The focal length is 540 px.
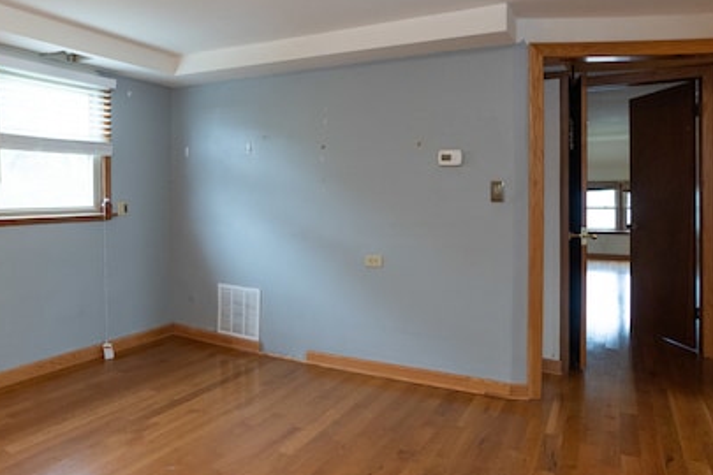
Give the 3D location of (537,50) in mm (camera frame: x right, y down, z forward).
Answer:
(1107, -1173, 3473)

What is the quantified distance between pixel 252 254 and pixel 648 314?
3602 mm

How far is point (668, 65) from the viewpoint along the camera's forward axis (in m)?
4.37

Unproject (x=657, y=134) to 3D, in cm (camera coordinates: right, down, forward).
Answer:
(261, -92, 510)

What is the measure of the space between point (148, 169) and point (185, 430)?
2.41 m

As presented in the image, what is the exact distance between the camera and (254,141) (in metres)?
4.31

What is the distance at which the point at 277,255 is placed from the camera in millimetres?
4296

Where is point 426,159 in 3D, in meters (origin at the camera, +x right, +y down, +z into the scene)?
(0.46, -0.54, 3.75)

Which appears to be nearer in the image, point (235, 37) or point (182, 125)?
point (235, 37)

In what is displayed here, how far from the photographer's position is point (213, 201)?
4.55m

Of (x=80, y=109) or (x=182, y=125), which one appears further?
(x=182, y=125)

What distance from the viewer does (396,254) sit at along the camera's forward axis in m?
3.88

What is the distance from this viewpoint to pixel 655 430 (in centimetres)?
324

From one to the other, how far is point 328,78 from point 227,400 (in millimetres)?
2367

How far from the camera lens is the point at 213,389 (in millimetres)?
3546

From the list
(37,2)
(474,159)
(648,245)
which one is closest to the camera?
(37,2)

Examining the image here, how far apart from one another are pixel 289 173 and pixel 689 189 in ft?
10.7

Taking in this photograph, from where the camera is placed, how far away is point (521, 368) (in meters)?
3.63

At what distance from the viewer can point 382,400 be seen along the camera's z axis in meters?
3.51

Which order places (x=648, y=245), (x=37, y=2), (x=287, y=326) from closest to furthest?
(x=37, y=2)
(x=287, y=326)
(x=648, y=245)

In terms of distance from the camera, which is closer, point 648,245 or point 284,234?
point 284,234

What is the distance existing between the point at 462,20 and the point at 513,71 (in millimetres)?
497

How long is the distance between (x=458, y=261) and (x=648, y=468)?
147 cm
